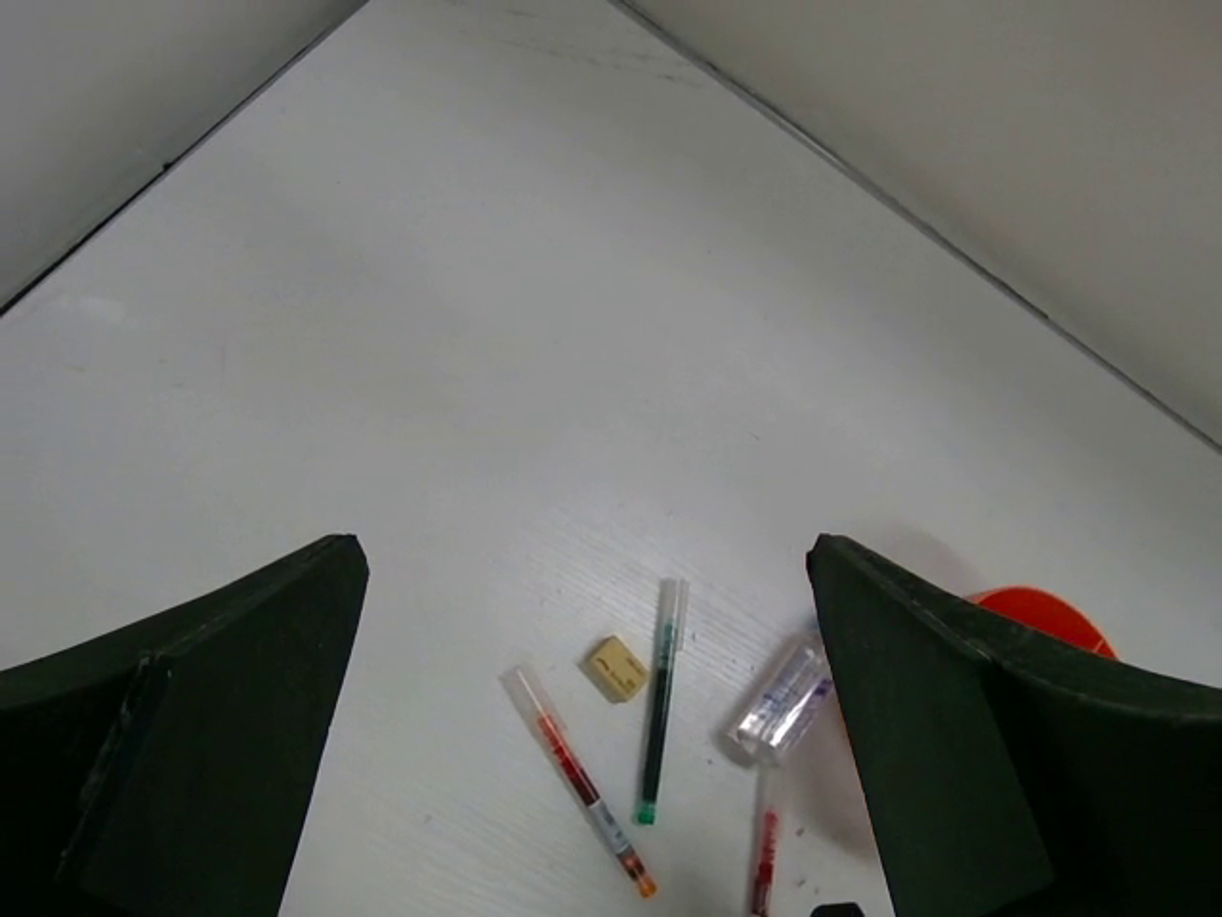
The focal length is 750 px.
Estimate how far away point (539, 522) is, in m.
0.447
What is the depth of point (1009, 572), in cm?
55.6
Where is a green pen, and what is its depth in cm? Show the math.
Position in the image: (673, 602)
Opposite edges: (649, 825), (675, 580)
Apparent size = √((675 − 649)² + (825 − 580)²) = 246 px
Actual size ≈ 13.9 cm
Depth = focal length × actual size / apparent size = 750 × 13.9 / 246 = 42.4 cm
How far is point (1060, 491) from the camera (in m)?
0.600
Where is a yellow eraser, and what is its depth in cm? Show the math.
Position in the image: (613, 667)
Opposite edges: (596, 649), (636, 692)
Apparent size = √((636 − 596)² + (692 − 649)²) = 59 px
Actual size ≈ 3.4 cm
Depth = focal length × actual size / apparent size = 750 × 3.4 / 59 = 43.2 cm
